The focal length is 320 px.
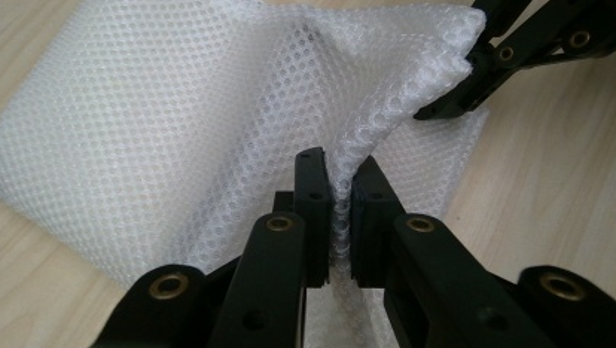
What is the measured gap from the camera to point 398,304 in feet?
0.239

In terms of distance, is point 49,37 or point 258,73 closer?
point 258,73

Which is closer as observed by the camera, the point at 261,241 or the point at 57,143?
the point at 261,241

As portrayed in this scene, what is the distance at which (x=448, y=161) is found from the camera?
0.520 feet

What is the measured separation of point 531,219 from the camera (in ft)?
0.503

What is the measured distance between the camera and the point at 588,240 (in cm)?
15.0

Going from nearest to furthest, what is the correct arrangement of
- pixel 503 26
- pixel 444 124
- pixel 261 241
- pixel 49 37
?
pixel 261 241 → pixel 503 26 → pixel 444 124 → pixel 49 37

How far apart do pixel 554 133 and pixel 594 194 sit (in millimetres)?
35

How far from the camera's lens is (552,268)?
61 mm

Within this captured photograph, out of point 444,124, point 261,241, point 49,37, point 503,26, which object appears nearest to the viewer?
point 261,241

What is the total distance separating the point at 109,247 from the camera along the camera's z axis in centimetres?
13.8

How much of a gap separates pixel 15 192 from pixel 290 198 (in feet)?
0.431

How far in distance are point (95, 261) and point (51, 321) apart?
0.033 metres

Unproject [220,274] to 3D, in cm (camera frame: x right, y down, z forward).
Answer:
(-1.8, 2.1, 6.8)

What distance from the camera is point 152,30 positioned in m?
0.170

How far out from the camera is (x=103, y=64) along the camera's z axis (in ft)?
0.535

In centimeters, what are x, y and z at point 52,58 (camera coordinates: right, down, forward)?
(-13.0, -5.9, 16.4)

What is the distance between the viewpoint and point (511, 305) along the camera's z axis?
50 mm

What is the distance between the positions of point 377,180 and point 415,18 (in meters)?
0.059

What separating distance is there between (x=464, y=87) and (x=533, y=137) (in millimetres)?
60

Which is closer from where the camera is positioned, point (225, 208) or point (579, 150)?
point (225, 208)

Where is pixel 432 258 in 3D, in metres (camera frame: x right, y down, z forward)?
(0.024, 0.016, 0.062)

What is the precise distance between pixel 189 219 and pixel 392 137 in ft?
0.340
